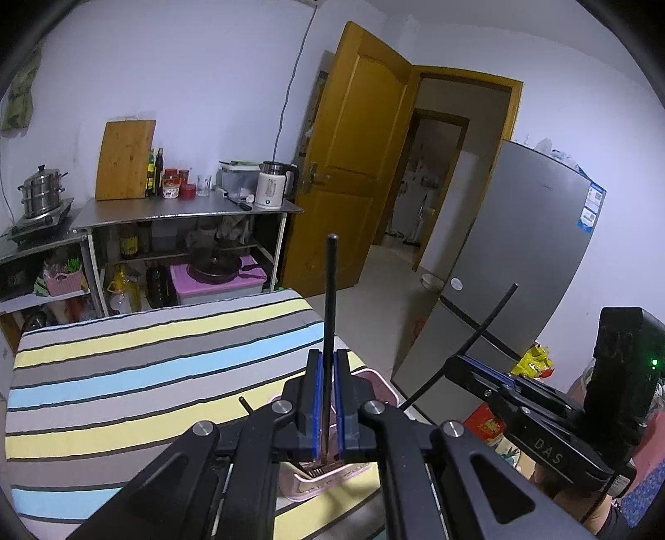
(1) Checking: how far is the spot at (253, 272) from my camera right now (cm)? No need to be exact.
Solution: 142cm
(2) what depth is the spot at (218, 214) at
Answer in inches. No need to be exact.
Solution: 42in
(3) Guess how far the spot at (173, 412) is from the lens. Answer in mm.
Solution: 310mm
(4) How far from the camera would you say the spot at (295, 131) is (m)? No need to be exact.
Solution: 1.50m
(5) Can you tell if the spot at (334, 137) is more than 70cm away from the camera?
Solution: yes
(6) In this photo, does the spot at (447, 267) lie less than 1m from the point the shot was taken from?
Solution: no
